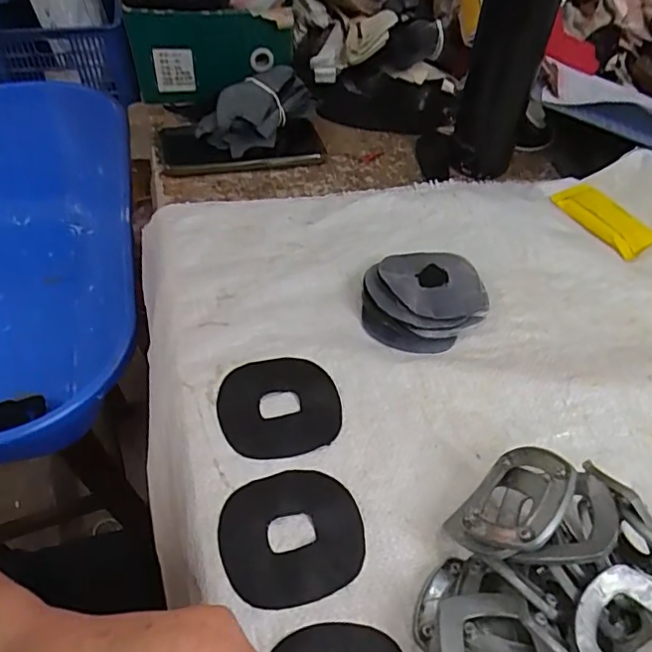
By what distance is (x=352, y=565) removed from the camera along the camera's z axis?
307 mm

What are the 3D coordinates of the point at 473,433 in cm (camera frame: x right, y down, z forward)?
(10.1, 7.4, 37.2)

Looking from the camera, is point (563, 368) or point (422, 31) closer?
point (563, 368)

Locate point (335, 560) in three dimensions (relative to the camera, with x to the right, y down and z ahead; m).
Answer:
(0.005, 0.133, 0.308)

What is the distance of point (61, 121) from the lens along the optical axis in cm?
80.4

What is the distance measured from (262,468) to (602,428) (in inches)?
9.22

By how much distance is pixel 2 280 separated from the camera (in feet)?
2.61

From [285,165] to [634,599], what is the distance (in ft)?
1.55

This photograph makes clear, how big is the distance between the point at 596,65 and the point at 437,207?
0.33m

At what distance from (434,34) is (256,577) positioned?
2.145ft

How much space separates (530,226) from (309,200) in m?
0.21

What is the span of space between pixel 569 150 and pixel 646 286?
216 millimetres

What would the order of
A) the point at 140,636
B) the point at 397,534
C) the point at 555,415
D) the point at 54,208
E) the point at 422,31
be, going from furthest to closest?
the point at 54,208
the point at 422,31
the point at 555,415
the point at 397,534
the point at 140,636

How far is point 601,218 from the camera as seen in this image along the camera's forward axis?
1.758 feet

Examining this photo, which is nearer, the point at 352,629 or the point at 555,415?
the point at 352,629

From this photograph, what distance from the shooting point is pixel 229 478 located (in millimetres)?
337

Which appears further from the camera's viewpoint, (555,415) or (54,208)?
(54,208)

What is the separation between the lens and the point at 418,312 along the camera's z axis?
41.8cm

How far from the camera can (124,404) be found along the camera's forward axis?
1.13m

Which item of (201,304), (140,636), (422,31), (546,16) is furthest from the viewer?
(422,31)

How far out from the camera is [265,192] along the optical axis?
55.2 cm

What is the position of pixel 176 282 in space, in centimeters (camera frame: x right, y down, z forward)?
(-12.0, -3.4, 44.9)

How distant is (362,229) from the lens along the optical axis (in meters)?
0.52
